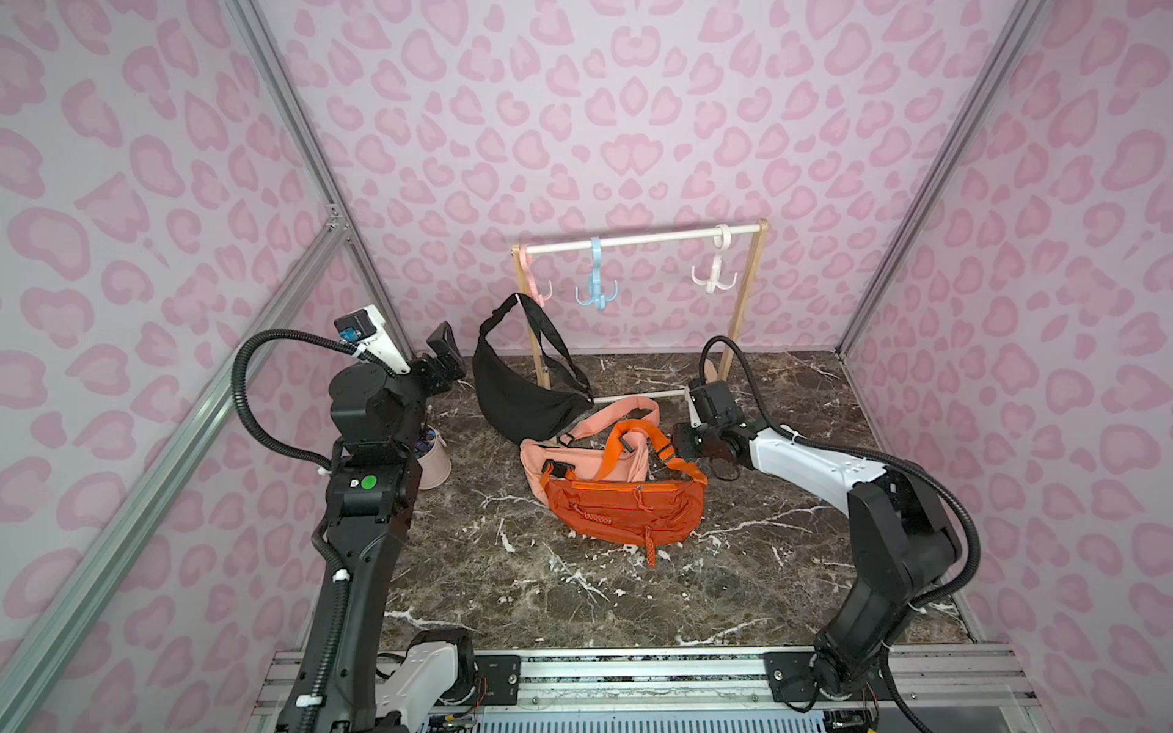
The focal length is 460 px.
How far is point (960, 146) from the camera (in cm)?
83.5
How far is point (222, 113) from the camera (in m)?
0.68
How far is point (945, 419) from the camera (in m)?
0.93
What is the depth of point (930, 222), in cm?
94.6
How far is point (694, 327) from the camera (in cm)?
121.8
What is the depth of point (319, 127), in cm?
84.1
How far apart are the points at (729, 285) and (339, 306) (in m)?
0.81
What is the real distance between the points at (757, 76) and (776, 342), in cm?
65.4
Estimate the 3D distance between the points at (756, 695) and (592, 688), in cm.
26.3
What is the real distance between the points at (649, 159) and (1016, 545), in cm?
94.6
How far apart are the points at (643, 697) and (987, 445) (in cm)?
75.0
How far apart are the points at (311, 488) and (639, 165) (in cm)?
90.5
